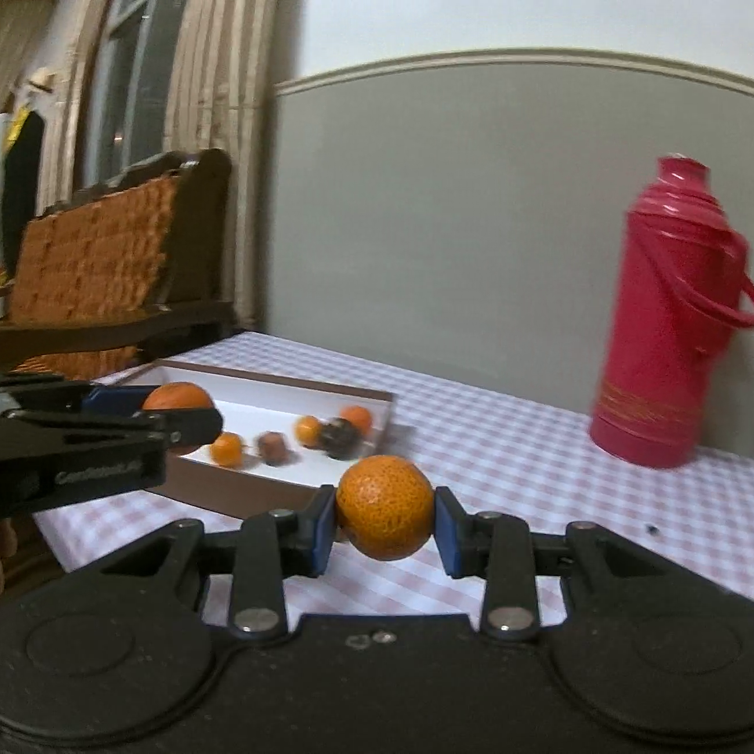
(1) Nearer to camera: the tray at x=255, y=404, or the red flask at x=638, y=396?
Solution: The red flask
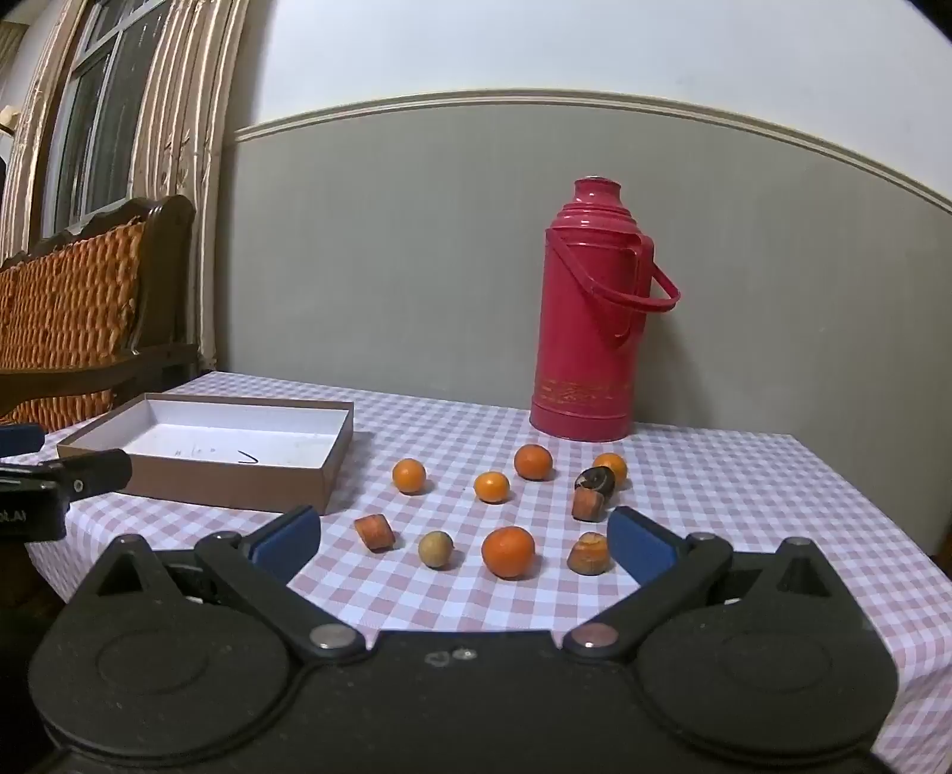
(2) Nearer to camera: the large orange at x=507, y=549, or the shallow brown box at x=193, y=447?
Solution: The large orange
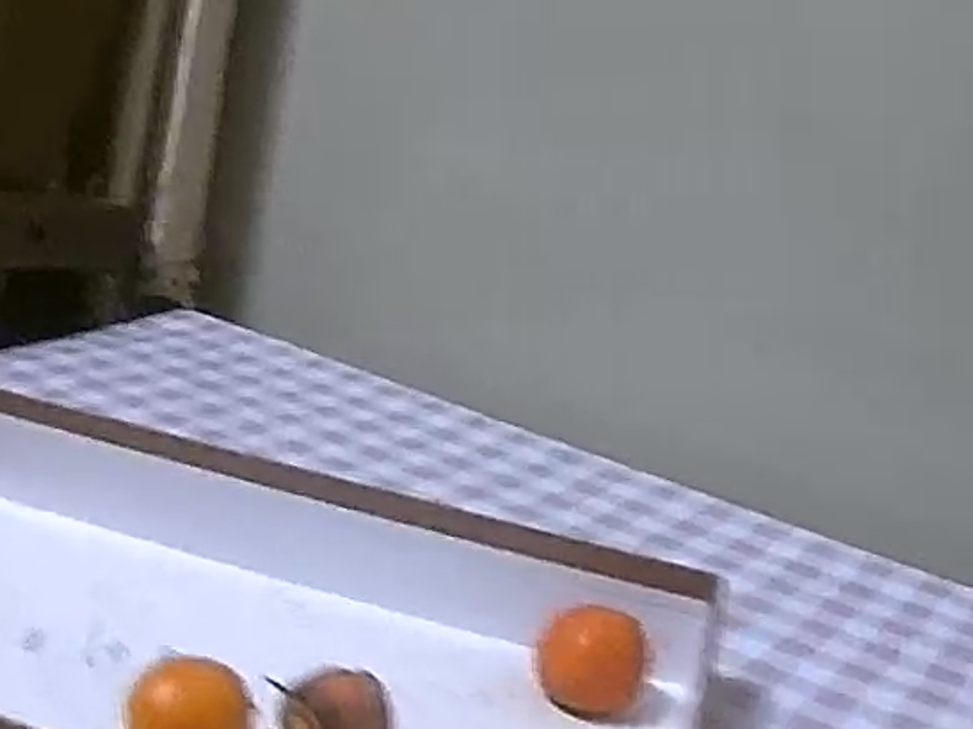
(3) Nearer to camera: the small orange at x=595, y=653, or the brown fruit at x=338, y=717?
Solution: The brown fruit
